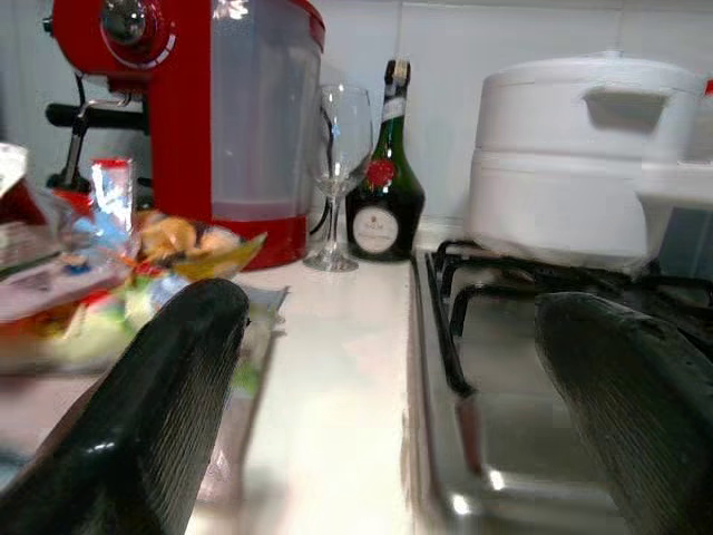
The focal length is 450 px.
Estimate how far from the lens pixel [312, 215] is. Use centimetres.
The camera is 56.0 cm from pixel [312, 215].

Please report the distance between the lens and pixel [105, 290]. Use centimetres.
Roughly 19.2 cm.

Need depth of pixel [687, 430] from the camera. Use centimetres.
Maybe 6.0 cm.

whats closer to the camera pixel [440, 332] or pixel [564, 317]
Pixel [564, 317] is closer to the camera.

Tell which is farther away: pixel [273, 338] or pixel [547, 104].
My answer is pixel [547, 104].

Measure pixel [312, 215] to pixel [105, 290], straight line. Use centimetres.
37.9 cm

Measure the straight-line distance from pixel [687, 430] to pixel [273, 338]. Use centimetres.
That's roughly 25.9 cm.

